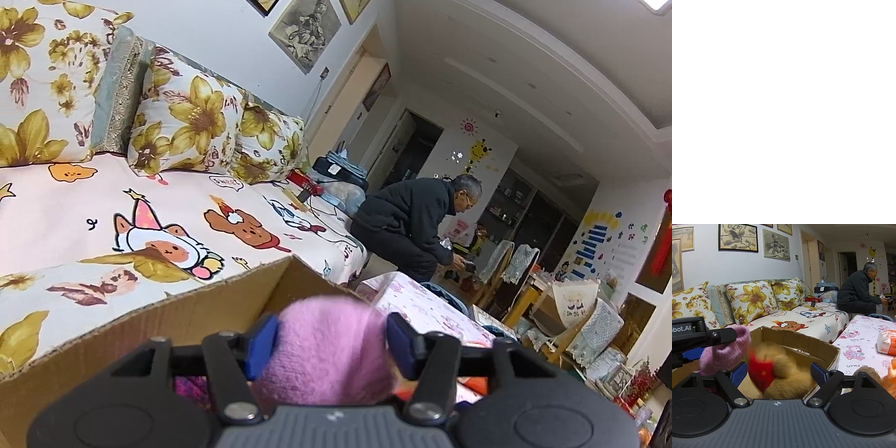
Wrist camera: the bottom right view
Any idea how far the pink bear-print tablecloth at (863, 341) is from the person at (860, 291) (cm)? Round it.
90 cm

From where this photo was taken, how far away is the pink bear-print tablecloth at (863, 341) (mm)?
420 mm

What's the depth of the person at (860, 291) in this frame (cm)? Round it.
105 cm

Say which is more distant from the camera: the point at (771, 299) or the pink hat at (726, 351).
The point at (771, 299)

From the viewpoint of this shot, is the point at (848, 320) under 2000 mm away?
Yes

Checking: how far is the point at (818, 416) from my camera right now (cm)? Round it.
5 cm

